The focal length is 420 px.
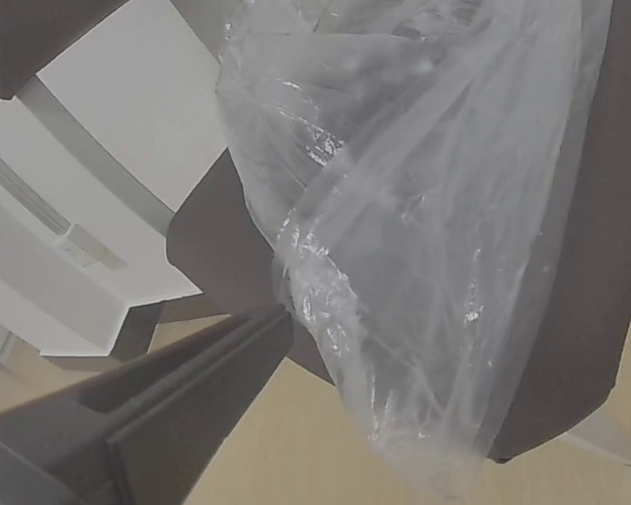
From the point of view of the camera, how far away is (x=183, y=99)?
543 millimetres

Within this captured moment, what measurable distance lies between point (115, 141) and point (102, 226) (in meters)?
0.291

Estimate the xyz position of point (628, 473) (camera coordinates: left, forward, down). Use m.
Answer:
(-0.321, 0.392, 0.290)

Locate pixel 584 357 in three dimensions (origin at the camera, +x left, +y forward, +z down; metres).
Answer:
(-0.082, 0.119, 0.040)

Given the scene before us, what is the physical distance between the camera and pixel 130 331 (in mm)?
1196

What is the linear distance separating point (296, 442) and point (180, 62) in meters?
0.614

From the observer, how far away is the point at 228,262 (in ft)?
0.945

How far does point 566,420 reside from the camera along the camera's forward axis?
0.391ft

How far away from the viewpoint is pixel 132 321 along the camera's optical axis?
1207 millimetres

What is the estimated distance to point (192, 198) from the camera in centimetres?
39.4

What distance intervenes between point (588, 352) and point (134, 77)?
0.589 m

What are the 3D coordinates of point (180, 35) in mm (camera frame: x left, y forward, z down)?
(175, 466, -239)

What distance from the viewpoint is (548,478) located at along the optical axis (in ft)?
1.501

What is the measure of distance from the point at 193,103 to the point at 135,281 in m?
0.644

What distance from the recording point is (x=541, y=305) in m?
0.131

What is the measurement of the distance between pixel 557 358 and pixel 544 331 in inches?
0.41

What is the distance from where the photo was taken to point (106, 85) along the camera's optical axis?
561 mm
